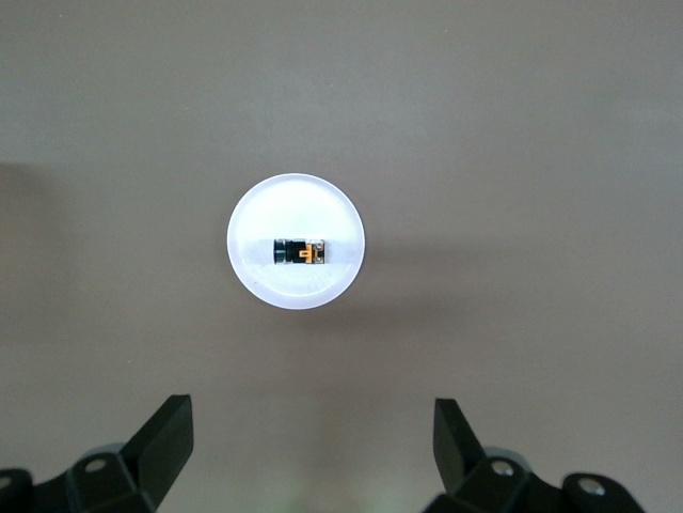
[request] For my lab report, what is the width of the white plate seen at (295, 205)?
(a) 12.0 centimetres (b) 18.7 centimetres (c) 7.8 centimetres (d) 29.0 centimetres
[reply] b
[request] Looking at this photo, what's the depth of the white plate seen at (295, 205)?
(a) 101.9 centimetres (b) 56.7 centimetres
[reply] b
